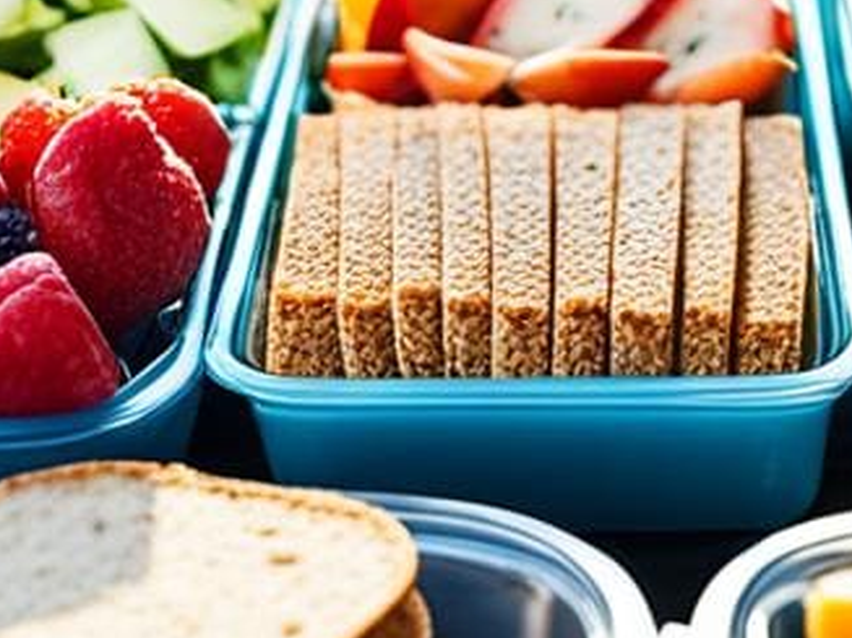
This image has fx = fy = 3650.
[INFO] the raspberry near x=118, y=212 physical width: 3.1 centimeters.
